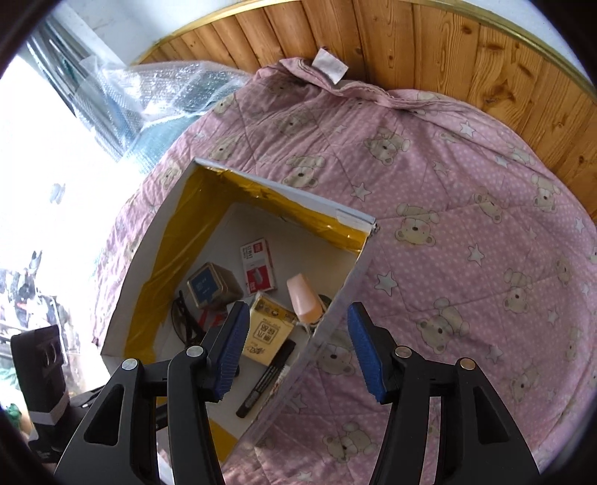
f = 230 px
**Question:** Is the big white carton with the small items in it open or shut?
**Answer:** It is open at the top, so the things inside can be seen.

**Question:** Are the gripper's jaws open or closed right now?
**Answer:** Open, with nothing between them

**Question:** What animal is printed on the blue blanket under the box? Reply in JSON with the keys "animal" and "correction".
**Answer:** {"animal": "bear", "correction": "The blanket is pink, not blue."}

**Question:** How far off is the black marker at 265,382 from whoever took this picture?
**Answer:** 24.6cm.

